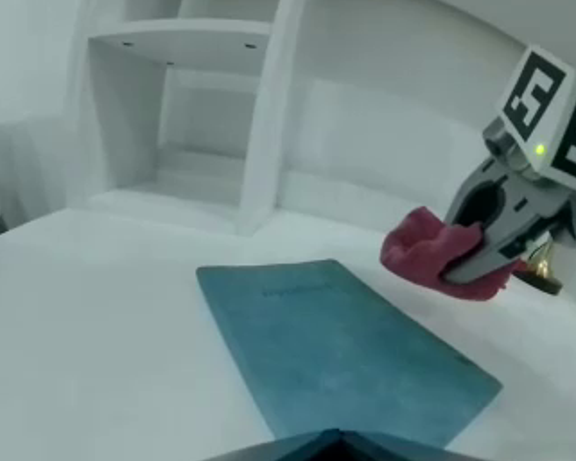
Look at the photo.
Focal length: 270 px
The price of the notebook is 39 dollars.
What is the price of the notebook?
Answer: The notebook's price is 39 dollars.
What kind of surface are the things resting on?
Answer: They are resting on a smooth white tabletop.
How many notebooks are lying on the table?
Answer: Just one
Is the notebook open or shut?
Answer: Shut
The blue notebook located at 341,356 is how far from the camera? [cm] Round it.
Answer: 15 centimeters
